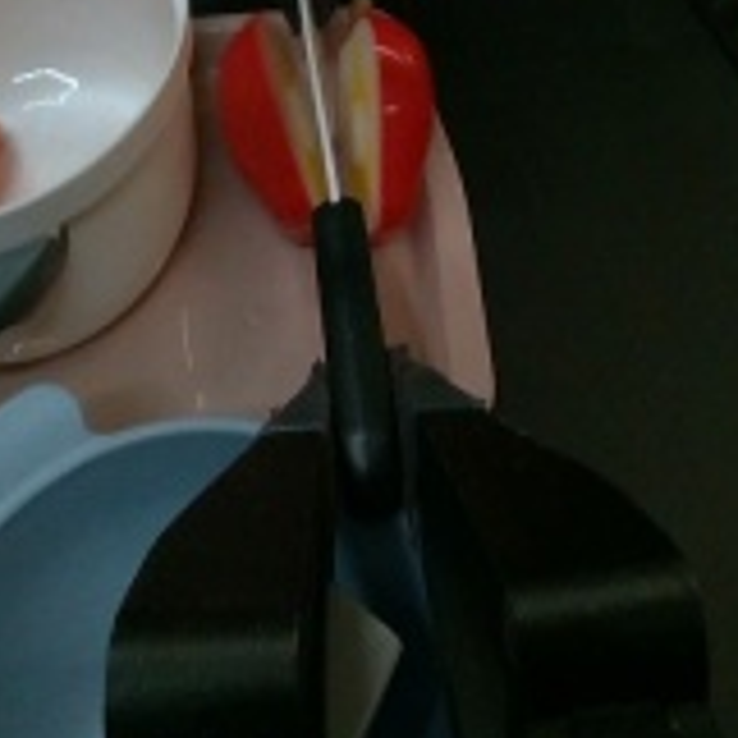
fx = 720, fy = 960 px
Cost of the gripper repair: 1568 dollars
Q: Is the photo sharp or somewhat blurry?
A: It is somewhat blurry, with soft edges and little fine detail.
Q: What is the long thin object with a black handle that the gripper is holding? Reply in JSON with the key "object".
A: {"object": "knife"}
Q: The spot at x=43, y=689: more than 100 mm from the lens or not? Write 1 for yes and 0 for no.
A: 1
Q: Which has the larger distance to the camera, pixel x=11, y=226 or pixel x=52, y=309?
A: pixel x=52, y=309
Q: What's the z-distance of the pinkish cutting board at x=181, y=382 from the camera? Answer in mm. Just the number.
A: 211
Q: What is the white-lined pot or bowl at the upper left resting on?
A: It is resting on a pink board or tray.
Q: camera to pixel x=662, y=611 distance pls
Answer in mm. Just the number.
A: 75
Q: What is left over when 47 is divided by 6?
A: 5
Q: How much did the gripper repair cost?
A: 1568 dollars
